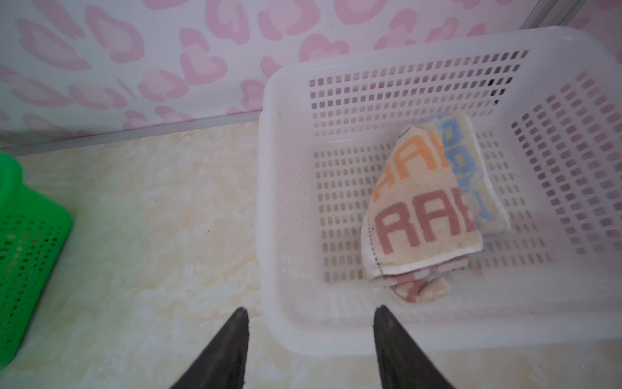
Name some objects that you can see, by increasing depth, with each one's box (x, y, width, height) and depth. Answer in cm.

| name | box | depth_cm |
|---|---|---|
| folded towel | [361, 126, 121, 153] | 20.6 |
| white plastic basket | [257, 27, 365, 328] | 25.5 |
| folded towel | [420, 112, 90, 126] | 27.0 |

